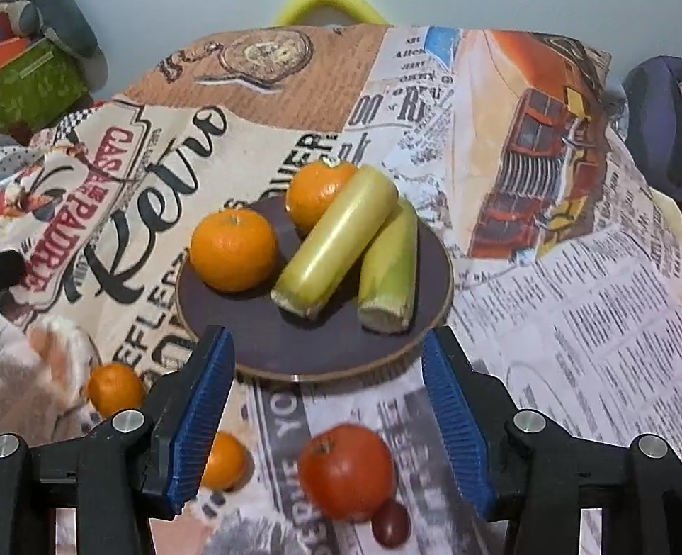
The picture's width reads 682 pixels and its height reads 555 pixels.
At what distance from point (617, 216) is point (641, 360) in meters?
0.141

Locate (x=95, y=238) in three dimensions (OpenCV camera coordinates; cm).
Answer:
(-22.7, -3.2, 36.0)

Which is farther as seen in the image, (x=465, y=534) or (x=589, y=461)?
(x=465, y=534)

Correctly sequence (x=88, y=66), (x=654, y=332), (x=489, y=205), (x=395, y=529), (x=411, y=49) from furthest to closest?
(x=88, y=66)
(x=411, y=49)
(x=489, y=205)
(x=654, y=332)
(x=395, y=529)

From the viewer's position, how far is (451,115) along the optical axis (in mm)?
423

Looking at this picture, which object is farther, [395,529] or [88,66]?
[88,66]

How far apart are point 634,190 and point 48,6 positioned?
66.95 inches

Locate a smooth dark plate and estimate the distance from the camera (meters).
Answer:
(268, 336), 0.284 meters

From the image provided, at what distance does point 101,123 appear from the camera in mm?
461

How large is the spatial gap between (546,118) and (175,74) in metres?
0.472

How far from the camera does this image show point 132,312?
309 mm

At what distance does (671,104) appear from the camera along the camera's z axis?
36.63 inches

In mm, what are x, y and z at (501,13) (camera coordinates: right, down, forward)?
(488, -768, 1067)

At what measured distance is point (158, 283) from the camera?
0.326 metres

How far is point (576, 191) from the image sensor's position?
346 millimetres

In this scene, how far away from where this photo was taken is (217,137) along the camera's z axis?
17.63 inches

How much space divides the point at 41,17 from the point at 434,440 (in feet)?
5.584

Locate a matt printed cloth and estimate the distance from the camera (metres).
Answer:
[586,300], 0.273 metres

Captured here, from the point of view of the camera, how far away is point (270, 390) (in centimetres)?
26.0
